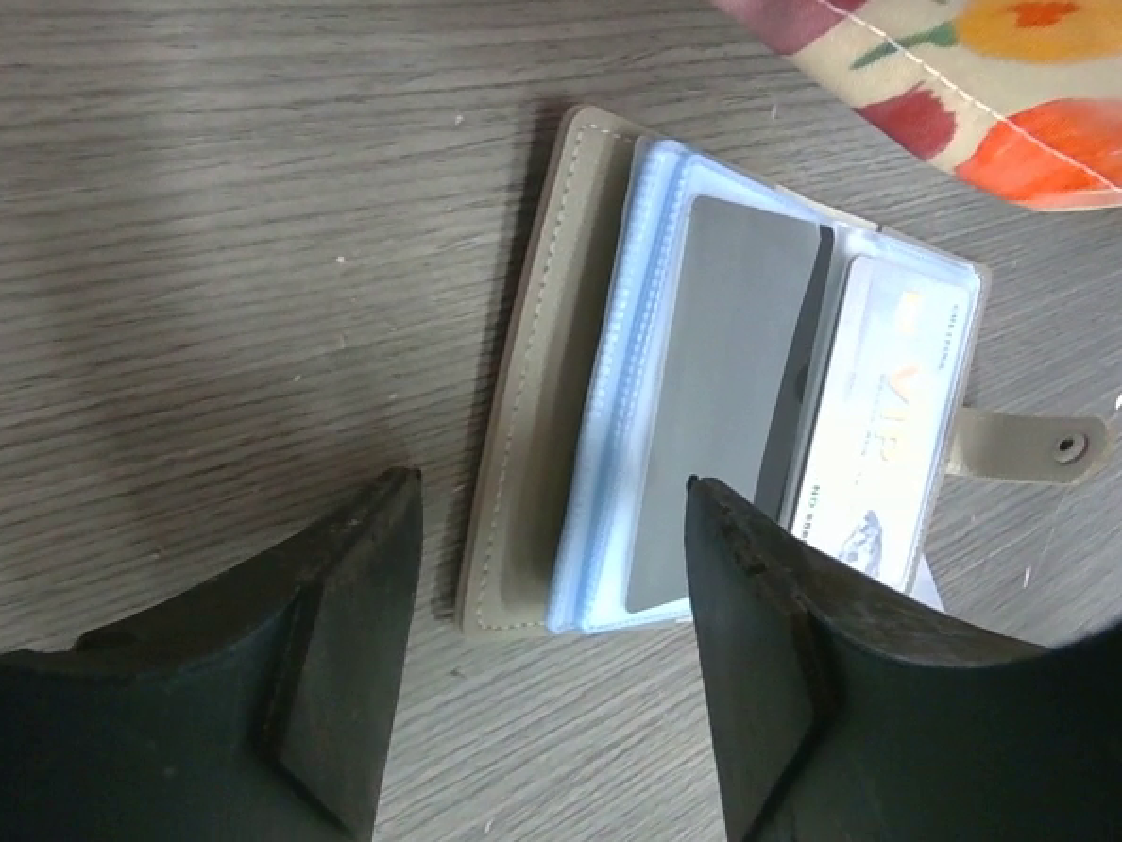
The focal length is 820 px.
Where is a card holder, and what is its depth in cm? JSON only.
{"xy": [526, 408], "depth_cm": 16.3}
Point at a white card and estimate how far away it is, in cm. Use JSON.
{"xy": [877, 446], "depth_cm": 21.6}
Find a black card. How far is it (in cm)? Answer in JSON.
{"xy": [724, 389], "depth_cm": 17.8}
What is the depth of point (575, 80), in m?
0.156
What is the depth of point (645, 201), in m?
0.150
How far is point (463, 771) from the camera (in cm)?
17.2
